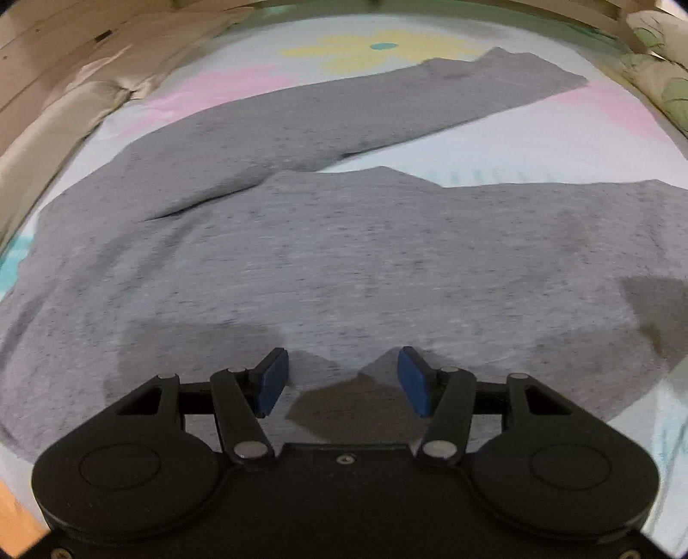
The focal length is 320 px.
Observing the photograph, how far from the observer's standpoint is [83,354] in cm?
16.5

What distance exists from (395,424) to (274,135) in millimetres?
254

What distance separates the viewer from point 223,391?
86 mm

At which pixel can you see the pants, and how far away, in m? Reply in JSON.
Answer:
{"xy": [327, 267], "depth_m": 0.190}

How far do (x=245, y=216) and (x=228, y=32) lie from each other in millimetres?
887

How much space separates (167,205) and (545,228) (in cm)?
28.1

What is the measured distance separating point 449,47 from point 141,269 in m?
0.59

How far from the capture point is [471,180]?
23.6 cm

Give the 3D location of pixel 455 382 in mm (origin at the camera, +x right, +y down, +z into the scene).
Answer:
(35, 31, 94)

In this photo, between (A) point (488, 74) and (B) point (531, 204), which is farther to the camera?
(A) point (488, 74)

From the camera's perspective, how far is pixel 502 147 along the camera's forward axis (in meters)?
0.26

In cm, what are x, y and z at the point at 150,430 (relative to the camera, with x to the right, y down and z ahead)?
(-4.5, 3.4, 6.0)

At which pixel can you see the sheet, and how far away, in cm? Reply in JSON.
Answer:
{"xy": [516, 142], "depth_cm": 26.8}

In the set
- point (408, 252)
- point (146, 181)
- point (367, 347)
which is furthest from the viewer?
point (146, 181)

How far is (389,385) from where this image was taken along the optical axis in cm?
15.2

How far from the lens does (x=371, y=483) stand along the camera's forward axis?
5.2 cm

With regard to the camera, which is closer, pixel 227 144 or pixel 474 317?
pixel 474 317

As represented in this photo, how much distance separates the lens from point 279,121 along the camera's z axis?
0.29 meters

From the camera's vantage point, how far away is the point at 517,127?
0.28 m
